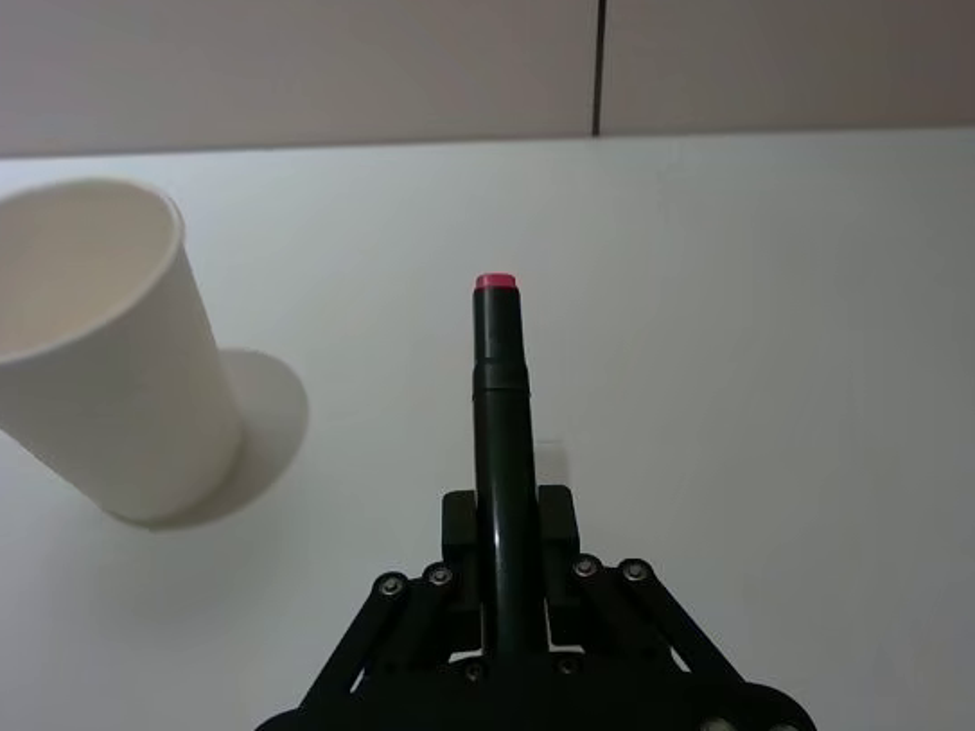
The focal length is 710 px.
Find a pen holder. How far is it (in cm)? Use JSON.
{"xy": [90, 356], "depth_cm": 19.2}
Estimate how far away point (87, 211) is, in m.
0.231
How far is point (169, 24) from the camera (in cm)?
40.2
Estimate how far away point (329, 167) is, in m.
0.439
